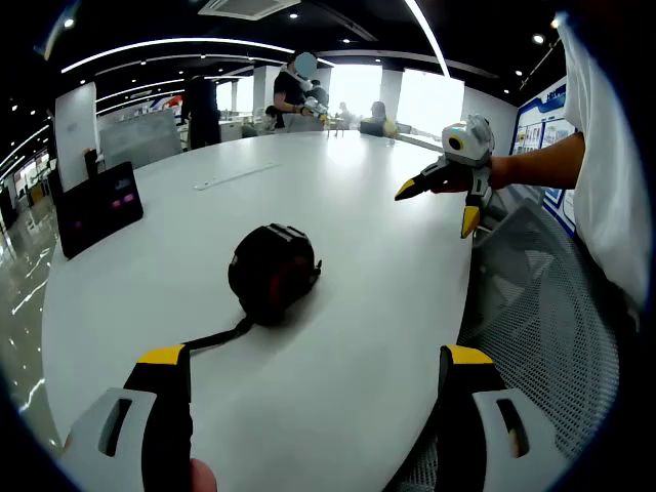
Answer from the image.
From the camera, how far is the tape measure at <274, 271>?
0.170 m
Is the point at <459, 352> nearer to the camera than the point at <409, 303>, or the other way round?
The point at <459, 352>
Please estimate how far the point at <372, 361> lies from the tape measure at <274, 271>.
0.128 m
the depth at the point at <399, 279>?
0.284 m
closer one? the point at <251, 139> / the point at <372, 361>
The point at <372, 361>
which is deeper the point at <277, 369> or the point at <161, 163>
The point at <161, 163>
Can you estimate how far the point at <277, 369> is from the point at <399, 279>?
0.196 m
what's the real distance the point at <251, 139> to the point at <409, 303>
1.238 m
